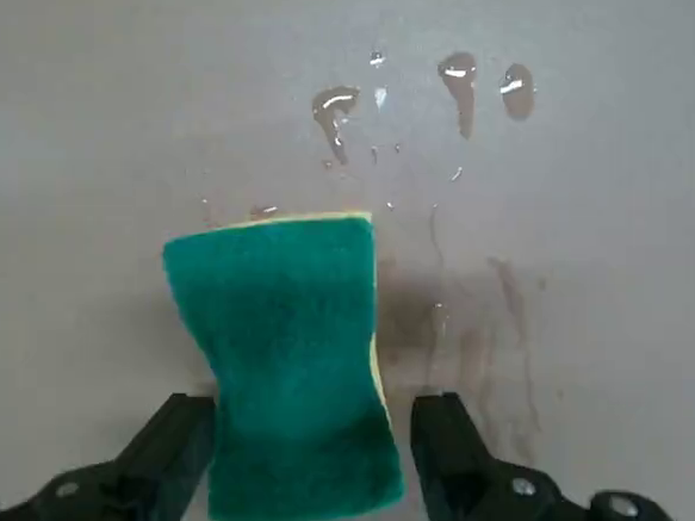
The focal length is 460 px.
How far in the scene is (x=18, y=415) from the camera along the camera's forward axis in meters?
0.188

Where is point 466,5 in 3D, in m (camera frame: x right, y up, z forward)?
(0.041, 0.089, 0.159)

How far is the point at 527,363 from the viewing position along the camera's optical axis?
17.1cm

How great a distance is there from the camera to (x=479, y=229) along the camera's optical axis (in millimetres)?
167

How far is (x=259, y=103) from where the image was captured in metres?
0.167

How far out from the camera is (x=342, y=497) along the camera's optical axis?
0.150 metres

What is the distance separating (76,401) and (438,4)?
20.5 cm

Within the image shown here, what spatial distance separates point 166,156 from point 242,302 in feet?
0.224

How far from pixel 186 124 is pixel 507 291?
0.437 feet

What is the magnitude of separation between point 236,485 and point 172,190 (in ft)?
0.352

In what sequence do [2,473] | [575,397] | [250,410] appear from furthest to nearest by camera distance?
[2,473]
[575,397]
[250,410]

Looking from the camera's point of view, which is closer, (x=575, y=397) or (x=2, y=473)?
(x=575, y=397)

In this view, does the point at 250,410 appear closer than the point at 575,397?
Yes

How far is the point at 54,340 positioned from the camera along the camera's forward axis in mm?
183

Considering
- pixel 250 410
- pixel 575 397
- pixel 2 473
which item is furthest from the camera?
pixel 2 473

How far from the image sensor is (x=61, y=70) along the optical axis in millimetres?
171

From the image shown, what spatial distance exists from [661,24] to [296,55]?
12.5cm

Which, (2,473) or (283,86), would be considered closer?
(283,86)

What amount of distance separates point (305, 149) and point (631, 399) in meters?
0.152

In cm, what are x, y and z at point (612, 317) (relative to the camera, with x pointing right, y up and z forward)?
(9.6, -2.1, 16.7)

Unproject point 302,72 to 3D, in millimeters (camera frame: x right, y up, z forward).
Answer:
(-16, 68, 165)

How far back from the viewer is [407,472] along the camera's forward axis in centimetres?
17.8

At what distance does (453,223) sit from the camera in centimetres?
16.7
